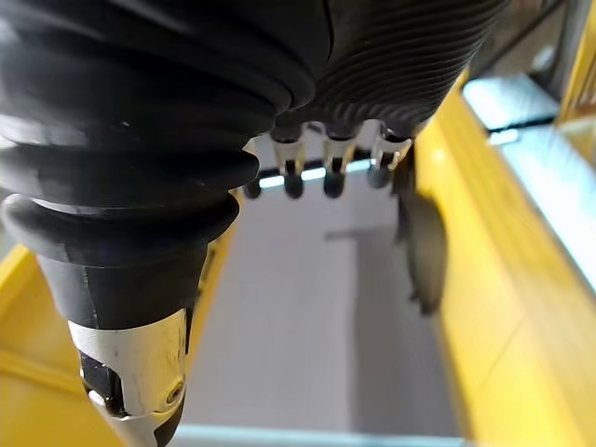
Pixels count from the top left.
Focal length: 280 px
- what depth is the spot at pixel (x=552, y=375) at
Give it in mm.
- 173 mm
- Estimate the distance that separates the spot at pixel (x=341, y=58) and the spot at pixel (x=81, y=358). Give it in mm.
- 112 mm
- Quick sanity check: the spot at pixel (x=341, y=58) more than 200 mm out from the camera?
- No
- Is the distance from the camera to the spot at pixel (x=177, y=416) smaller than the distance from the camera to the spot at pixel (x=409, y=19)?
- No
- Please tell me the depth of the spot at pixel (x=81, y=358) as seen from the camera. Give it in mm.
- 83 mm
- What's the depth of the spot at pixel (x=443, y=50) in this frame in mm?
- 75 mm
- Report the depth value at the spot at pixel (x=357, y=88). Give it in mm.
- 86 mm
